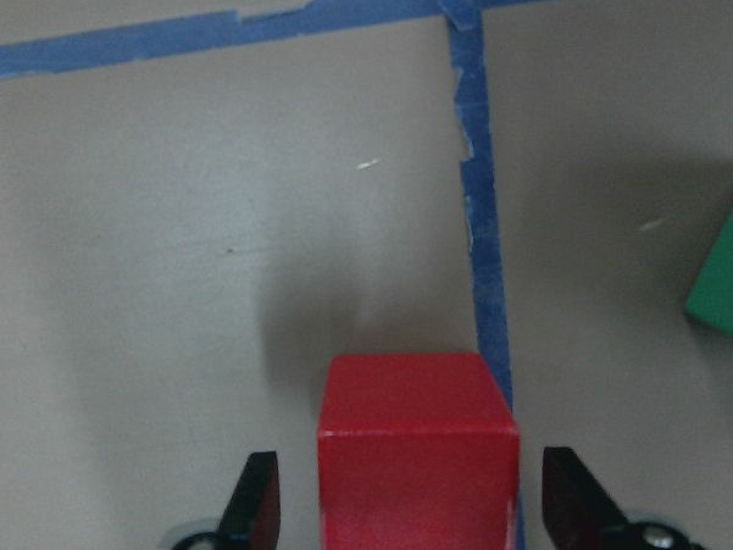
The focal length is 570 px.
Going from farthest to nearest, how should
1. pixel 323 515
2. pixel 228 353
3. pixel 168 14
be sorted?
pixel 228 353
pixel 168 14
pixel 323 515

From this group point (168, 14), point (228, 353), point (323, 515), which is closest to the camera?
point (323, 515)

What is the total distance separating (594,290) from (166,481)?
0.513 ft

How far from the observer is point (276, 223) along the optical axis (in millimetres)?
174

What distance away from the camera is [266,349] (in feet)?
0.603

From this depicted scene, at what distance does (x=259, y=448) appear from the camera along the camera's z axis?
0.631 feet

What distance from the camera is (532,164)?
0.557ft

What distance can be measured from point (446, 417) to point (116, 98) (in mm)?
130

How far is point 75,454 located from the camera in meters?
0.193

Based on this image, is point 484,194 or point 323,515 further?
point 484,194

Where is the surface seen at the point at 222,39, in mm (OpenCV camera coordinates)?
(-41, -68, 162)

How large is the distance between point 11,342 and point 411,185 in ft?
0.455

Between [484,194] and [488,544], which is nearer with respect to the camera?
[488,544]

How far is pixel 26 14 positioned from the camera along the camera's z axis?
16.0cm

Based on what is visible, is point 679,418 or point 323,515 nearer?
point 323,515

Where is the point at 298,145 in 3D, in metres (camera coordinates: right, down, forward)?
(-0.020, -0.039, 0.169)

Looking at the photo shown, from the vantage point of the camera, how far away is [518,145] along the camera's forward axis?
0.169m

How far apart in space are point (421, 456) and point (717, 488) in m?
0.127

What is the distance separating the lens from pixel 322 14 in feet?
0.525

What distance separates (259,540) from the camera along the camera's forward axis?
12.3 cm

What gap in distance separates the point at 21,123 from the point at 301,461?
13.8 centimetres

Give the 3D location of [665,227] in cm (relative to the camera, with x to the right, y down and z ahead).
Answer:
(9.2, -1.5, 17.4)

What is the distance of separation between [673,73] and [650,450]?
0.398ft
